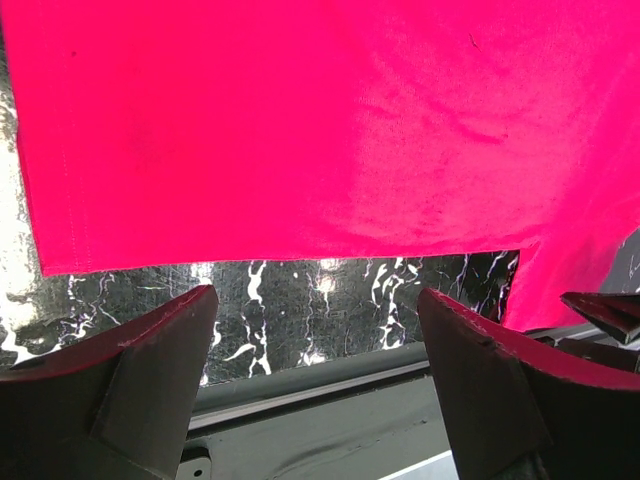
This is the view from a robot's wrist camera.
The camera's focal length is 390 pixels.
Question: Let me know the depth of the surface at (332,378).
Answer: Around 33.6 cm.

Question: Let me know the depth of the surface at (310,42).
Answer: Around 22.9 cm.

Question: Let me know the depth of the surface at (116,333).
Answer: Around 9.2 cm.

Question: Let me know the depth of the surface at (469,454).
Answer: Around 10.0 cm.

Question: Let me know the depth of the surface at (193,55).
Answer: Around 20.3 cm.

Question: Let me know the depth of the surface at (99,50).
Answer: Around 18.4 cm.

